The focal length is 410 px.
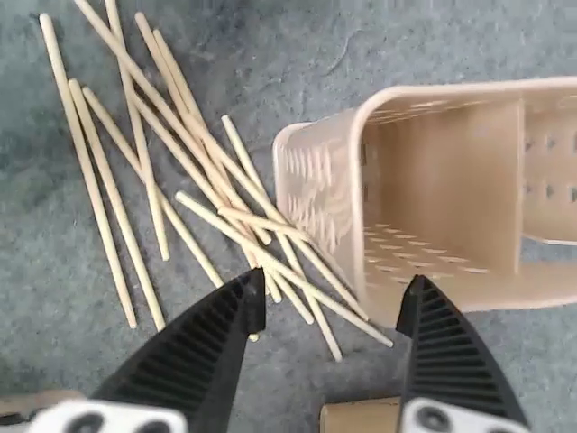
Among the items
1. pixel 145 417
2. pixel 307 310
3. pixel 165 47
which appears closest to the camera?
pixel 145 417

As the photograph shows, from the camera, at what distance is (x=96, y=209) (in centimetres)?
25.1

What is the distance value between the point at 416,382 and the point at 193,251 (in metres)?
0.206

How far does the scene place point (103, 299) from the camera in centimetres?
26.3

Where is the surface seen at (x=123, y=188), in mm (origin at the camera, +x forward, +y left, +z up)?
(256, 109, 18)

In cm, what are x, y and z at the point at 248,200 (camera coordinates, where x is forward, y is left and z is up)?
(27.4, 3.3, 1.1)

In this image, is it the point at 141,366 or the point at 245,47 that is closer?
the point at 141,366

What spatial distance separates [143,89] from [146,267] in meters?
0.112

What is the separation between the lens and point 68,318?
0.853 feet

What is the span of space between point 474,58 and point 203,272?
24.4 centimetres

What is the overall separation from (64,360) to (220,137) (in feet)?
0.576

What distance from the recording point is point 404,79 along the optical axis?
0.285 m

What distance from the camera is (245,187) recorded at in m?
0.271

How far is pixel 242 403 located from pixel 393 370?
0.116m

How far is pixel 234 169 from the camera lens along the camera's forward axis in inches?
10.52

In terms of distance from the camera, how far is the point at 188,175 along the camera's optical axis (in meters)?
0.264

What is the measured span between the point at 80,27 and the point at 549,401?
45.3 cm

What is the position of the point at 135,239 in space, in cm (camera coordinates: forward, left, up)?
(26.2, 10.4, -1.5)

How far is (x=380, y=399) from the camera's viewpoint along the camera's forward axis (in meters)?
0.314

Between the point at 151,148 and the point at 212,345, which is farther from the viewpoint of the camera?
the point at 151,148

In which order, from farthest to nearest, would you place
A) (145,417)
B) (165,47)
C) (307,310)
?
(307,310) > (165,47) > (145,417)

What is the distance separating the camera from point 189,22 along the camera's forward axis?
0.254 meters

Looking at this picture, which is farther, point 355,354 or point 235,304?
point 355,354
